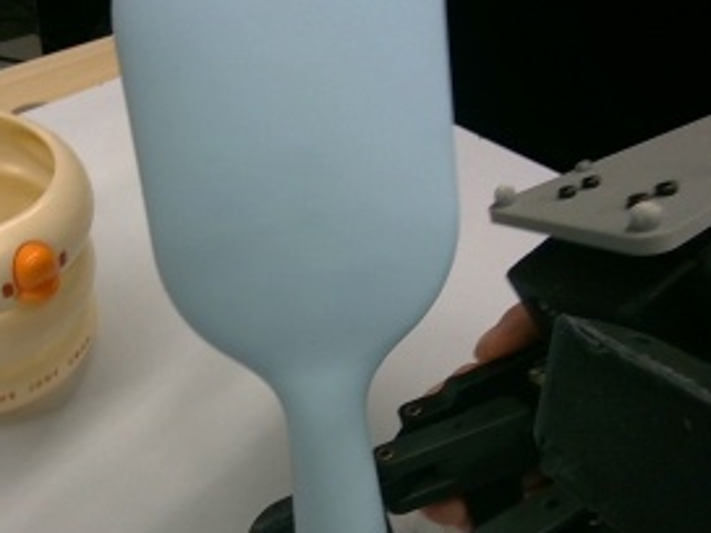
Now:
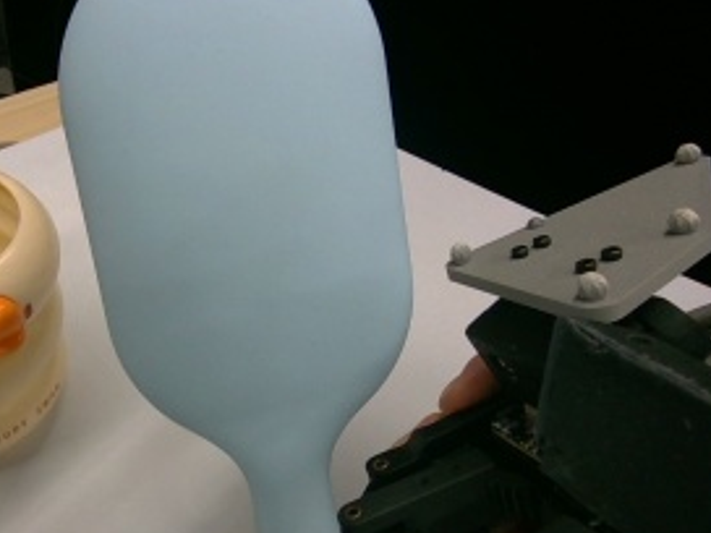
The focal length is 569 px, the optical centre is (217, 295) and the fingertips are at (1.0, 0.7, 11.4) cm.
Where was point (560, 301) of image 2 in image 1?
[610, 234]
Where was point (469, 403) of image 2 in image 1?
[505, 352]
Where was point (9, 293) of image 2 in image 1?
[44, 240]
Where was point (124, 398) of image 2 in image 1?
[157, 349]
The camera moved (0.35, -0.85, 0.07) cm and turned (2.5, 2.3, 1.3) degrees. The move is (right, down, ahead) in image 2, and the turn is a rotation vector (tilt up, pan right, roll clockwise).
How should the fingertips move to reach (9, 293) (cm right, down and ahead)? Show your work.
Match in image 1: (44, 240)
Lens distortion: small
With the camera's turn undone = (44, 240) rotated by (-2.5, -2.3, -1.3) degrees = (18, 269)
Parallax in y = 269 − 293 = -24 px
Pixels from centre = 269 − 295 = -26 px
Depth = (focal length × move down − pixels from centre × move ahead) ÷ parallax = (569 × (-0.85) − (-26) × 0.07) ÷ (-24) = (-483.65 − (-1.82)) ÷ (-24) = -481.83 ÷ (-24) = 20.1 cm
Right of the camera = (x − centre x) × depth ÷ focal length = (9 − 217) × 20.1 ÷ 569 = -7.3 cm
Down from the camera = (y − centre y) × depth ÷ focal length = (293 − 295) × 20.1 ÷ 569 = -0.1 cm
Offset = (right, down, depth) − fingertips = (-7.3, -0.1, 20.1) − (1.0, 0.7, 11.4) = (-8.3, -0.8, 8.7) cm
If I closed now, would that point be between the fingertips? no
